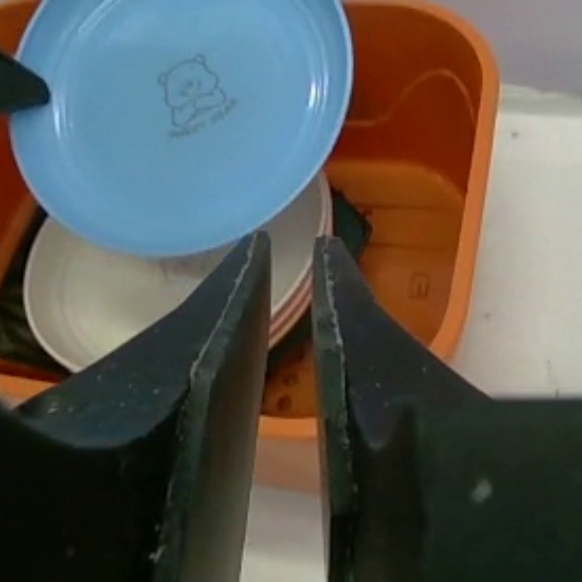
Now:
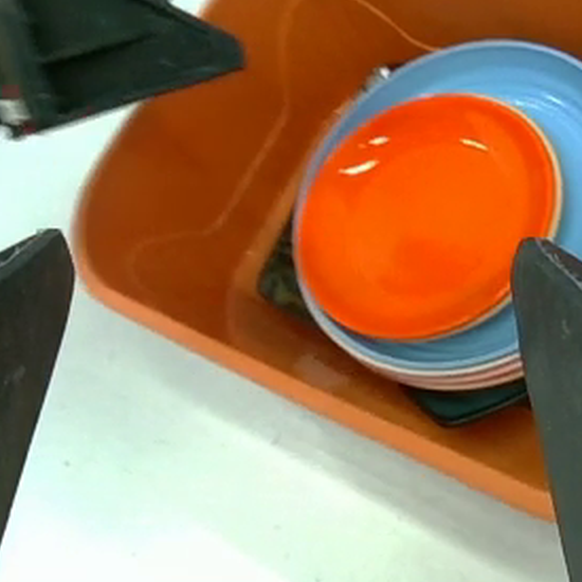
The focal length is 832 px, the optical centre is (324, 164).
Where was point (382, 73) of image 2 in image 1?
hidden
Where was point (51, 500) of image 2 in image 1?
out of view
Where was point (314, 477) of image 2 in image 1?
hidden
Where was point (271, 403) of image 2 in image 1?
hidden
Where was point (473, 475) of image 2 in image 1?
hidden
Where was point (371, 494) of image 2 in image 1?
hidden
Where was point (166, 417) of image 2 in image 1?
out of view
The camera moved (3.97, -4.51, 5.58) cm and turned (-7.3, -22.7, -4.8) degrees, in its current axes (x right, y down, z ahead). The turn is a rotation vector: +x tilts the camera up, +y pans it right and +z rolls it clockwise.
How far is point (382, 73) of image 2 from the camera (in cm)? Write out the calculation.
In image 1: hidden, so can't triangulate
Depth ~ 57.3 cm
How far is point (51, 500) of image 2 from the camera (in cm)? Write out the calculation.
In image 1: out of view, so can't triangulate
Depth ~ 57.8 cm
